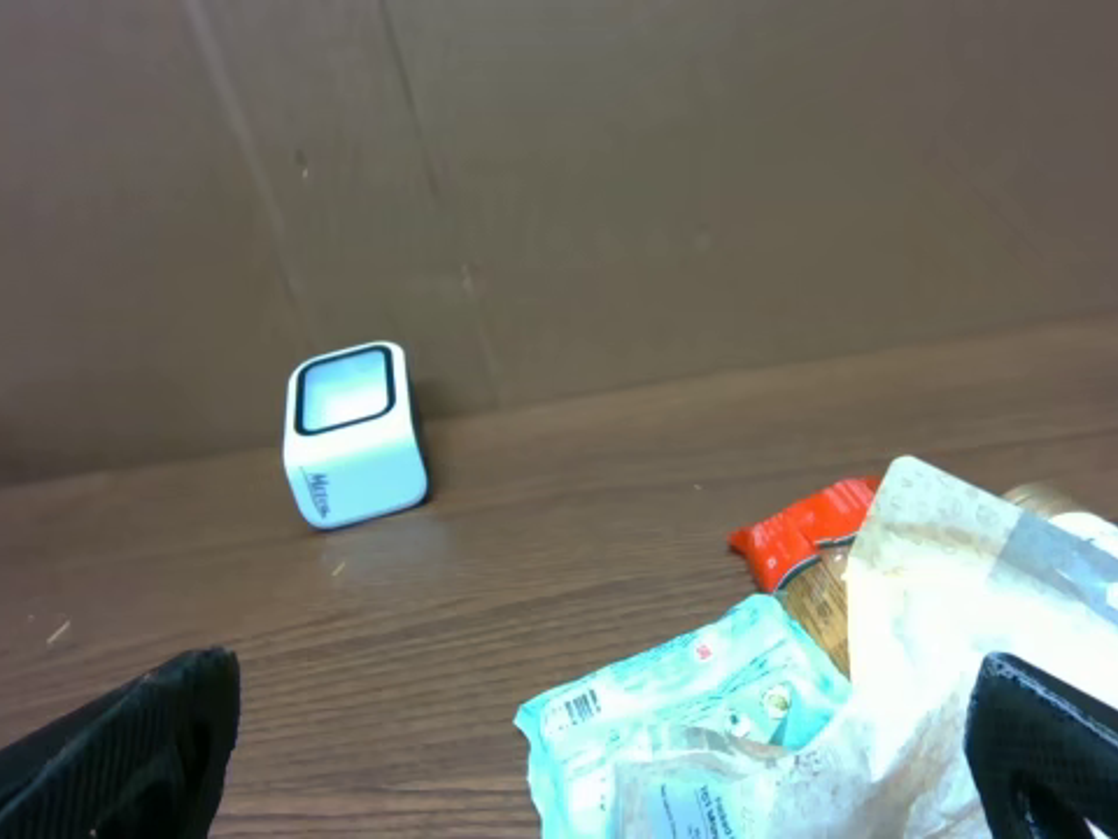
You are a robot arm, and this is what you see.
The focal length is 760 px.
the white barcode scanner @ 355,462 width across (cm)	8.9
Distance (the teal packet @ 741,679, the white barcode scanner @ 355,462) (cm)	32.2
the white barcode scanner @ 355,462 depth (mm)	517
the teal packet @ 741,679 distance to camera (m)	0.295
